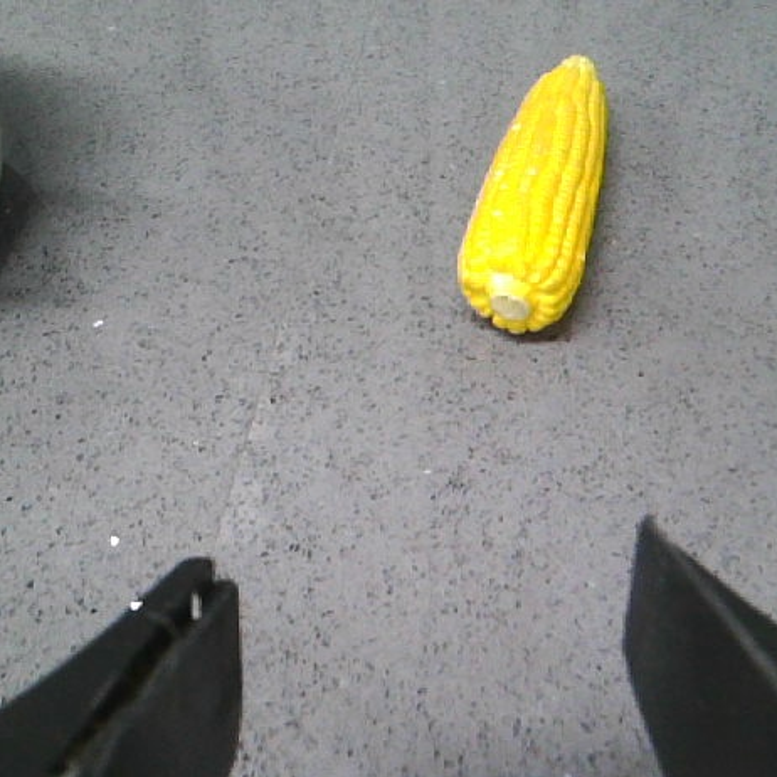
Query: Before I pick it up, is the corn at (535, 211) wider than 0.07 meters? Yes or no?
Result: No
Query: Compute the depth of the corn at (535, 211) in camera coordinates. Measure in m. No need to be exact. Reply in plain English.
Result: Around 0.34 meters.
